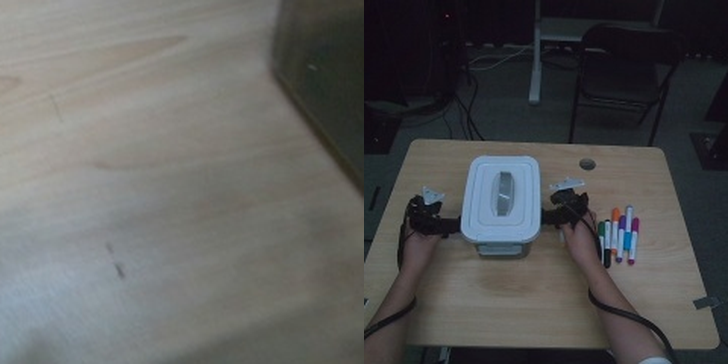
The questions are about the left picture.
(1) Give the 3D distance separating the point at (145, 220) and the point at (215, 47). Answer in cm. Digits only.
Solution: 8.8
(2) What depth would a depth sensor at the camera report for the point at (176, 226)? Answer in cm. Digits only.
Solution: 14.1
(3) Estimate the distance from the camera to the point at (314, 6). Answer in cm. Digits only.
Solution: 20.7
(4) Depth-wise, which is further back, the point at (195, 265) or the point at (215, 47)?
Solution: point at (215, 47)
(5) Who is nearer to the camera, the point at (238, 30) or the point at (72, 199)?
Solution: point at (72, 199)
